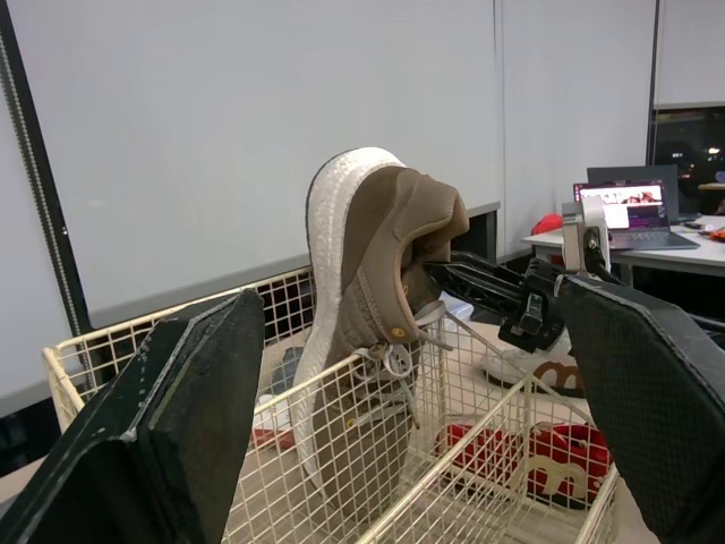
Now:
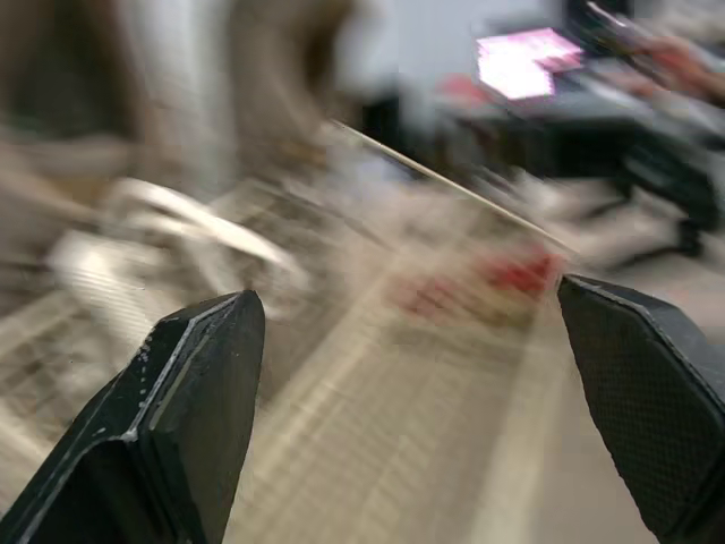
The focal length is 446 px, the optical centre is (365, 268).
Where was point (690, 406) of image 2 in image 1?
on the gripper
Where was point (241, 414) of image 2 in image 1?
on the gripper
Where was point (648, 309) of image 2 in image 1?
on the gripper
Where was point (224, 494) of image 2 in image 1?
on the gripper
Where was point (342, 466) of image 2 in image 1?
out of view
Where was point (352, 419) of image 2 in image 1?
out of view
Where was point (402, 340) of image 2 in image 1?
[459, 479]
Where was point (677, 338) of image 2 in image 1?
on the gripper
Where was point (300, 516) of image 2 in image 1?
out of view
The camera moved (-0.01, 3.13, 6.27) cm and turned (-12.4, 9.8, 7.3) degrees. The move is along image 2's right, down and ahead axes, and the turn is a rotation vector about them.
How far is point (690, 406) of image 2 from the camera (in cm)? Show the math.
Same point in image 1: it moves with the camera, so can't triangulate
Depth by eye ≈ 6.0 cm
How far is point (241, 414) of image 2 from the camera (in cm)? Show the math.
Same point in image 1: it moves with the camera, so can't triangulate
Depth by eye ≈ 8.3 cm
